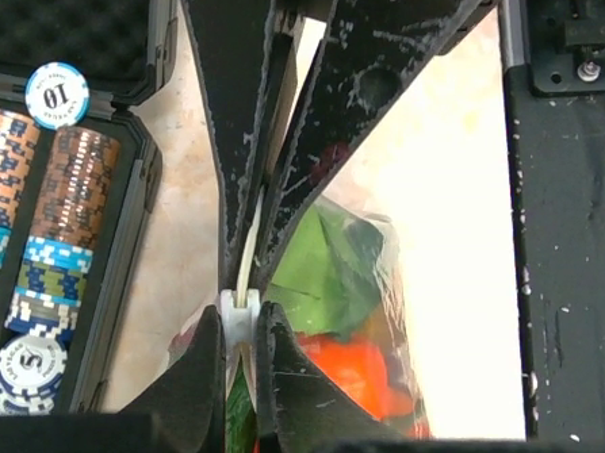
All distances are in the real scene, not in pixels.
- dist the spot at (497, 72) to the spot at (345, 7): 0.351 m
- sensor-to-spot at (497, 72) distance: 0.413 m
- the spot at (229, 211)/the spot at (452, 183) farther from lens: The spot at (452, 183)
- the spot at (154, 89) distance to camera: 0.342 m
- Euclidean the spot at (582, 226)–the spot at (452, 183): 0.085 m
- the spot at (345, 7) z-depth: 0.093 m
